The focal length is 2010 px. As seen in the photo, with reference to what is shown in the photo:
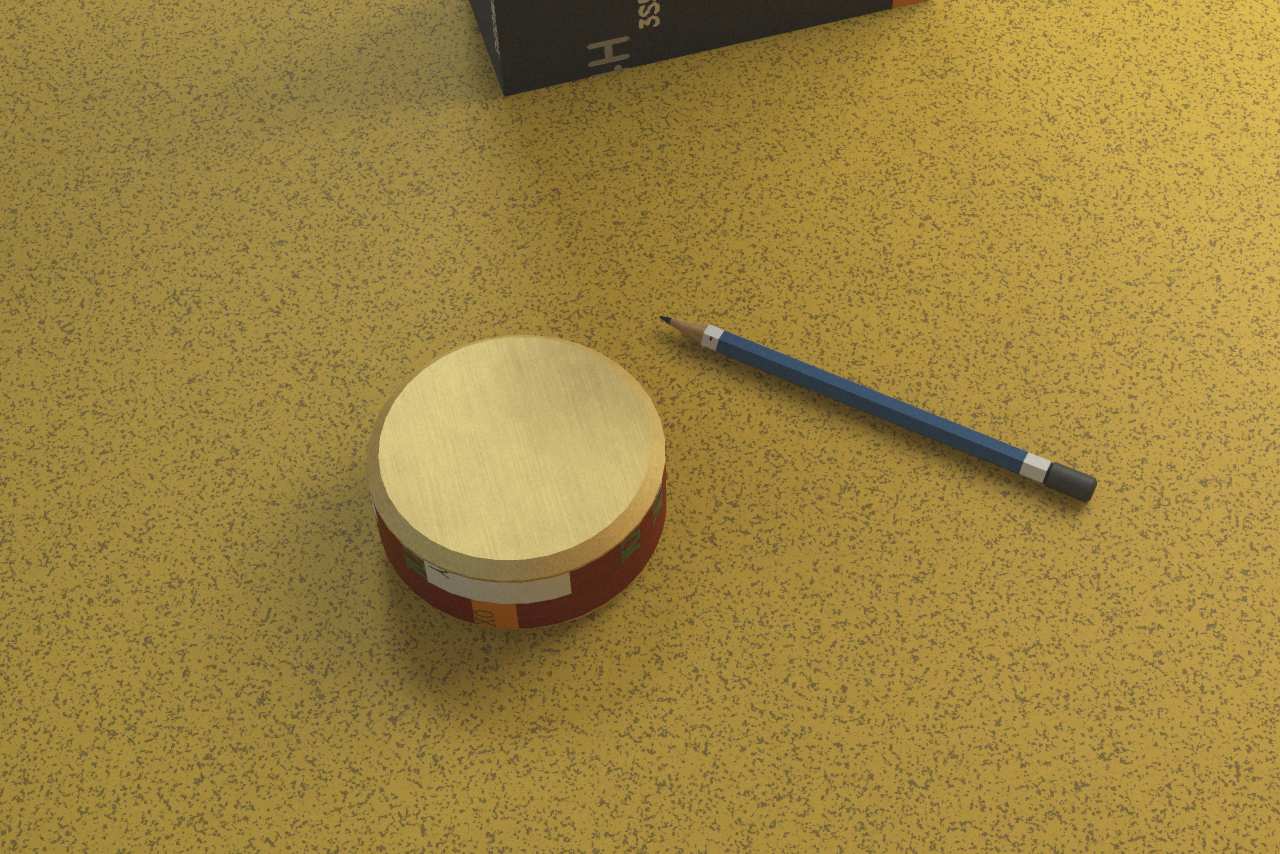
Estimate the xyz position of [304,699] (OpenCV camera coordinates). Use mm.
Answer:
(-94, 76, 562)

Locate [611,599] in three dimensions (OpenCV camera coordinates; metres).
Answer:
(-0.008, 0.049, 0.573)

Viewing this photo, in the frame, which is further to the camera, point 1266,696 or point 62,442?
point 62,442

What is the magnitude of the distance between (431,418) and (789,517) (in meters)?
0.109

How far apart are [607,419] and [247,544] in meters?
0.114

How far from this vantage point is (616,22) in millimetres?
684

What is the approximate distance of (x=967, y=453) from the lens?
1.982 ft

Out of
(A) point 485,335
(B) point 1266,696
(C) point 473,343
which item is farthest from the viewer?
(A) point 485,335

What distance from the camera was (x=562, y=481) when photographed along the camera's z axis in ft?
1.838

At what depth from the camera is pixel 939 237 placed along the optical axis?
2.150 ft

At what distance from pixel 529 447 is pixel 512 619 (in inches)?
1.91

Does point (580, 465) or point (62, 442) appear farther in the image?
point (62, 442)

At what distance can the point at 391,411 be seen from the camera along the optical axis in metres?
0.576

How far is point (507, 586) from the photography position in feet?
1.801

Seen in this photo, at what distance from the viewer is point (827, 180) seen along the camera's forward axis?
0.671 metres

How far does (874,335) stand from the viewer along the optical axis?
2.075ft

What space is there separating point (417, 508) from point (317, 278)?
126mm
